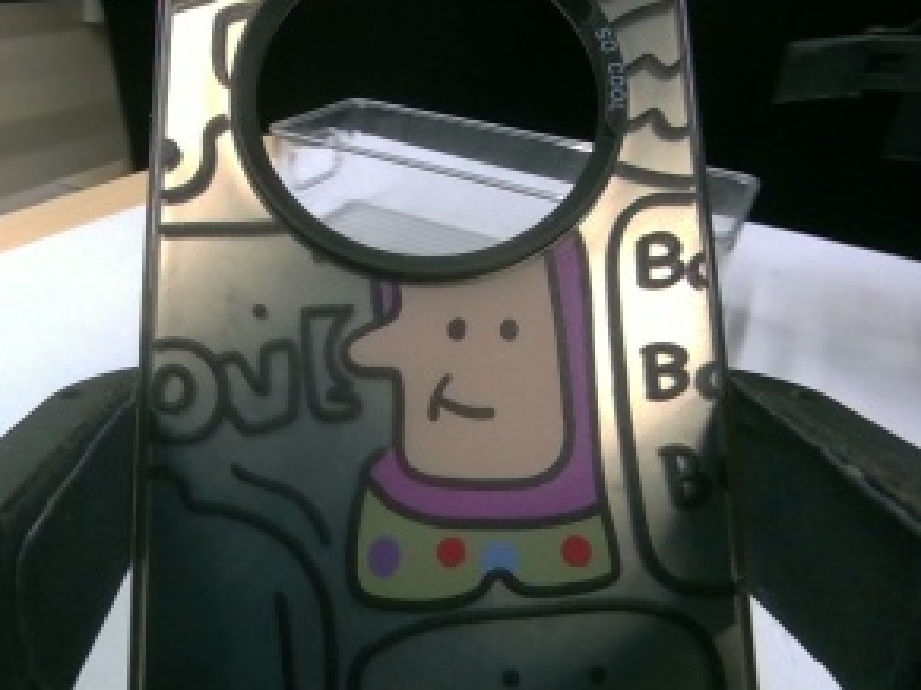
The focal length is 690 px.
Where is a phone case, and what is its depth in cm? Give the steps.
Pixel: (432, 568)
Edges: (144, 363), (720, 363)
Apparent size = 720 - 144 = 576 px
Real size ≈ 7.2 cm
Distance = focal length * real size / apparent size = 690 * 7.2 / 576 = 8.6 cm
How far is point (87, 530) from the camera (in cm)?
7.4
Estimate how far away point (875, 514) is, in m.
0.061
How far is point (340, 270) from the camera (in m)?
0.086
